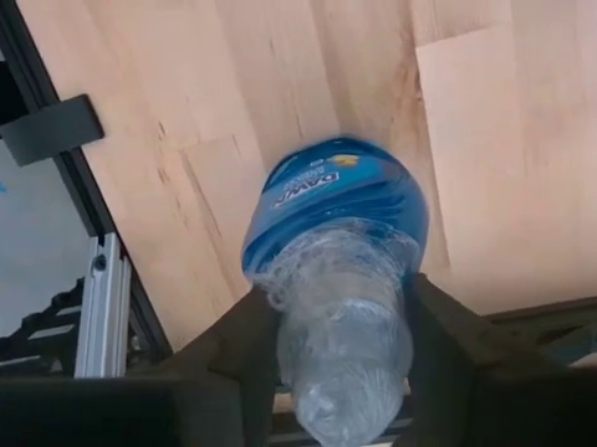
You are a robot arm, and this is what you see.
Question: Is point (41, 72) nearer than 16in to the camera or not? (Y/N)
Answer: Y.

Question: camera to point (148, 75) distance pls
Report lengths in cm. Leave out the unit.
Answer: 22.0

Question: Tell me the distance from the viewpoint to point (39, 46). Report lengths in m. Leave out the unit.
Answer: 0.220

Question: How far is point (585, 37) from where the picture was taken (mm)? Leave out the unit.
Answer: 193

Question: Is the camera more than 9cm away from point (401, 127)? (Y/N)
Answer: Y.

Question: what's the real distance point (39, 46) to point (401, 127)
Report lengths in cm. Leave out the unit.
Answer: 20.2

